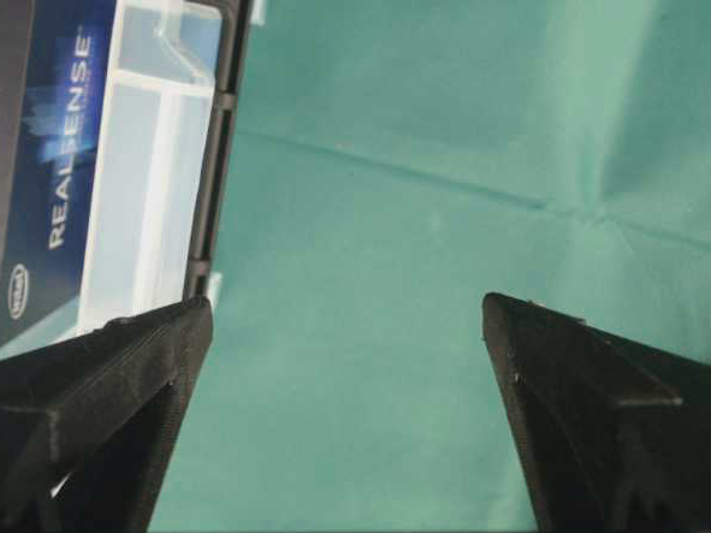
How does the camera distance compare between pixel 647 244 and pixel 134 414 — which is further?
pixel 647 244

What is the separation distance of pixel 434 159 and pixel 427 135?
0.038ft

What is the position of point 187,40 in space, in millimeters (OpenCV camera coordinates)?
(-52, -70, 244)

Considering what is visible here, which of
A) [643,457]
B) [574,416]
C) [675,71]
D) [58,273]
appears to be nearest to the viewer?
[643,457]

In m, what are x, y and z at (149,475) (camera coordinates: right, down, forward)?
(-0.034, 0.035, 0.129)

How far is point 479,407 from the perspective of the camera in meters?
0.394

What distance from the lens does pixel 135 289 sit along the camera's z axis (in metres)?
0.219

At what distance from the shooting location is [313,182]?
1.220 feet

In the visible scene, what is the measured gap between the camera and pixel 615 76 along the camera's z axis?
13.87 inches

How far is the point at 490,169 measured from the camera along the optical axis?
366mm

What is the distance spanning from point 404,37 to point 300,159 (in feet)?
0.239

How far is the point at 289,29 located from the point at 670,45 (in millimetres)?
170

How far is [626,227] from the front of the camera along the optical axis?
0.368 m

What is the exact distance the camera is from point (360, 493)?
1.341 ft

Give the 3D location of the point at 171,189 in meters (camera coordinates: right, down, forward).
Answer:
(-0.051, -0.021, 0.216)

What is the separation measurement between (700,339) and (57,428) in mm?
347

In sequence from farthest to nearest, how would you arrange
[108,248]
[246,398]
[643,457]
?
[246,398]
[108,248]
[643,457]

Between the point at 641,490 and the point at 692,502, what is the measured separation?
0.015 meters

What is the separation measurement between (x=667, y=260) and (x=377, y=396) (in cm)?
15.4

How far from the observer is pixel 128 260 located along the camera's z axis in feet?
0.708

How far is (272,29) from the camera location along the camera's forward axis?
357mm

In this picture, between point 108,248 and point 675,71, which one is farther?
point 675,71

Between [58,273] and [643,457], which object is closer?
[643,457]
